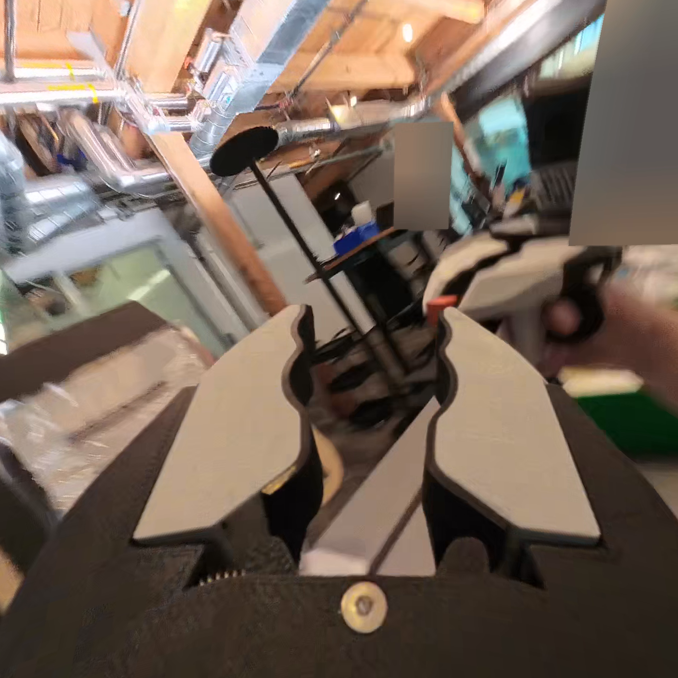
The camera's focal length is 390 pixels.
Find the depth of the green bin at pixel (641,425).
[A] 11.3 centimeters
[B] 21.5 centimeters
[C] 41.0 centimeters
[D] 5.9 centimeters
C

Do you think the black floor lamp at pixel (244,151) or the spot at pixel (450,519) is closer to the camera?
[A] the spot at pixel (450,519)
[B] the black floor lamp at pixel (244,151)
A

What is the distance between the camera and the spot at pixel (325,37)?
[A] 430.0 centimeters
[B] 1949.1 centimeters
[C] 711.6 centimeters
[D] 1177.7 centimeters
A

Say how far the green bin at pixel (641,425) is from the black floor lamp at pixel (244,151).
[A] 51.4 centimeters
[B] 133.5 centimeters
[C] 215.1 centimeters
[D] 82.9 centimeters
C

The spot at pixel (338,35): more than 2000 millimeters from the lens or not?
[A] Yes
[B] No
A

